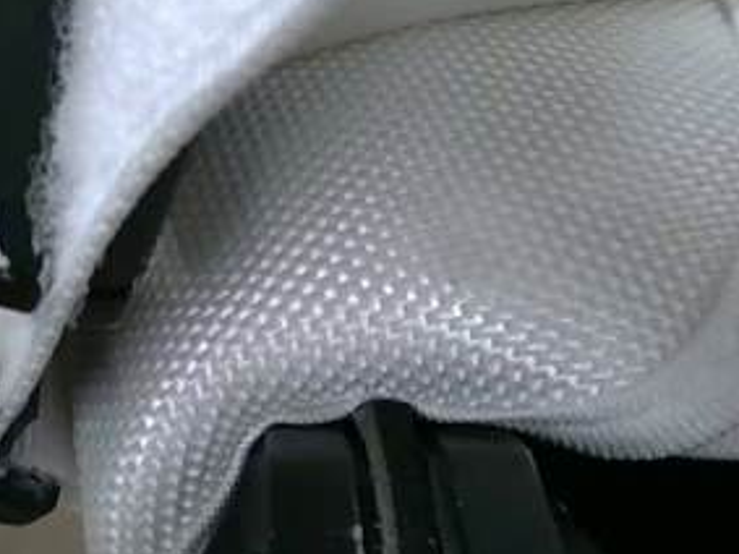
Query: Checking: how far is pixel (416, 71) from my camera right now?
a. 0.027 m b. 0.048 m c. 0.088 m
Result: c.
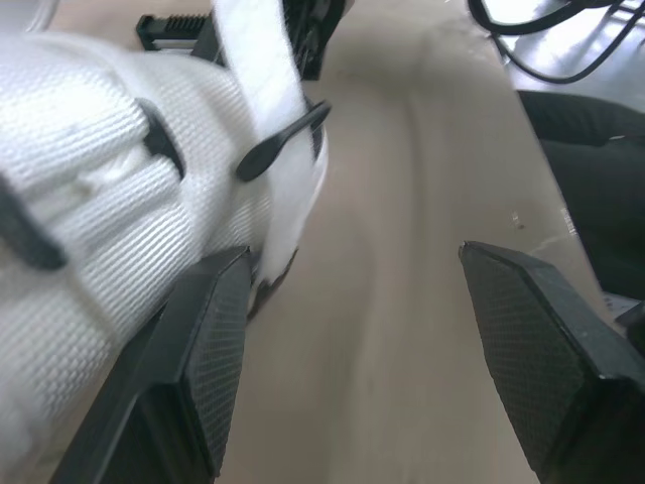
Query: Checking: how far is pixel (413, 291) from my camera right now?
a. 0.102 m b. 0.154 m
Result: b.
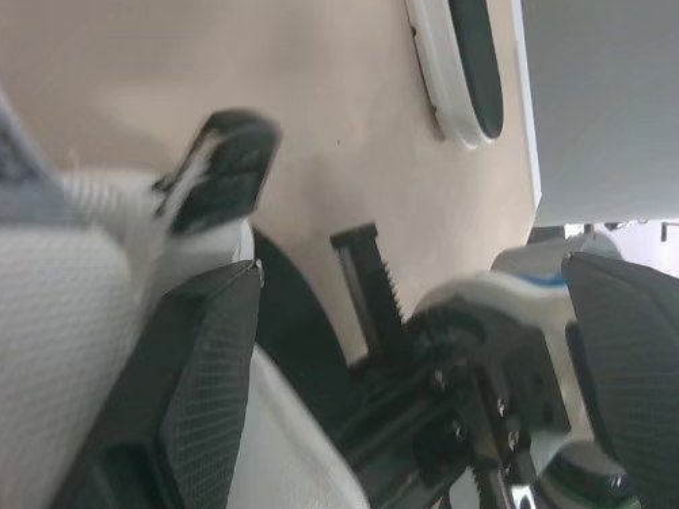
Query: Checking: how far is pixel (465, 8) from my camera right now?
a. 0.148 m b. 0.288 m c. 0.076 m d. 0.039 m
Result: b.
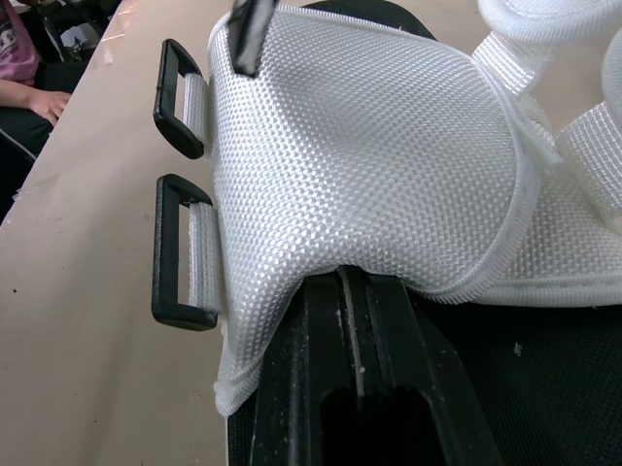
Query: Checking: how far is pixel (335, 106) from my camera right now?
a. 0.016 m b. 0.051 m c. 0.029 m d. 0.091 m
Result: d.
